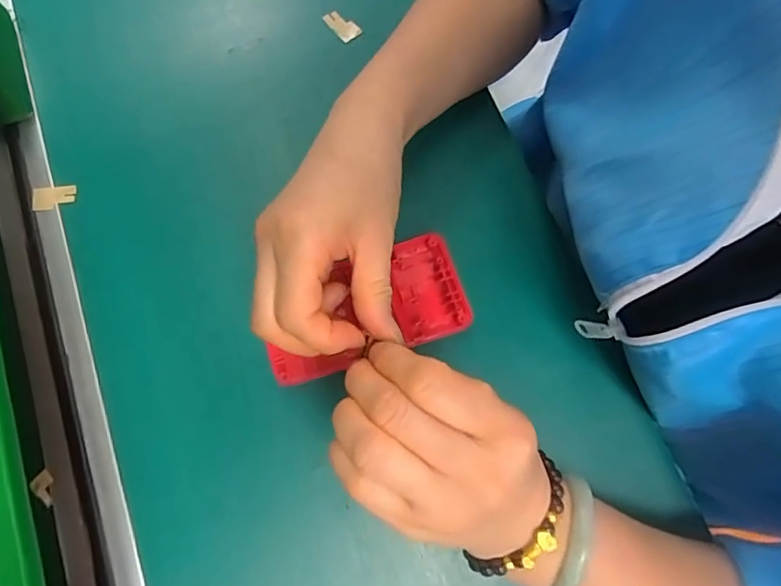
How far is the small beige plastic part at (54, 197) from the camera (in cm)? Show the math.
Opposite edges: (31, 200), (77, 196)
True size ≈ 3.0 cm
Apparent size = sqrt((77 - 31)^2 + (200 - 196)^2) = 46 px
Focal length ≈ 530 px
Distance = focal length * true size / apparent size = 530 * 3.0 / 46 = 34.6 cm
